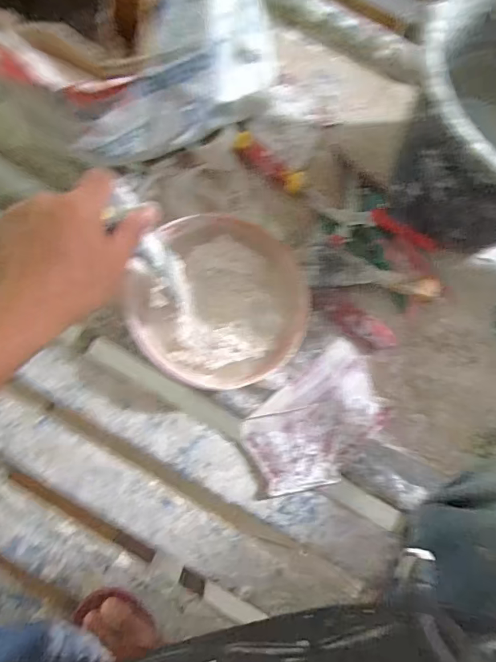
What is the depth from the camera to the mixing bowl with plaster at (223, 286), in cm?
53.7
